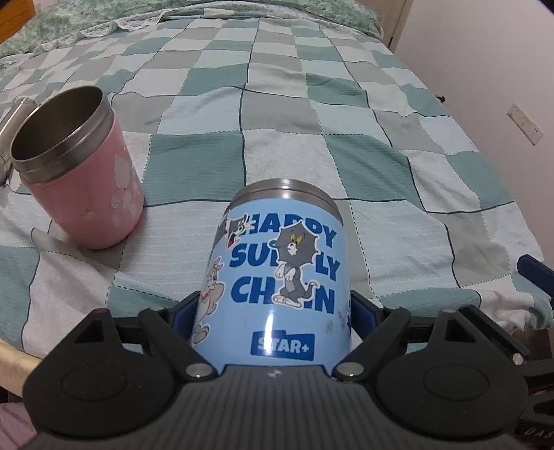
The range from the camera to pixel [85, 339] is 2.7in.
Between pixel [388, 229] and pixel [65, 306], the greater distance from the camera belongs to pixel [388, 229].
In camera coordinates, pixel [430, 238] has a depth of 8.9in.
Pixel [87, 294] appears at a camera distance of 5.5in.
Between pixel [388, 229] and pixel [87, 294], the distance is 10.1in.
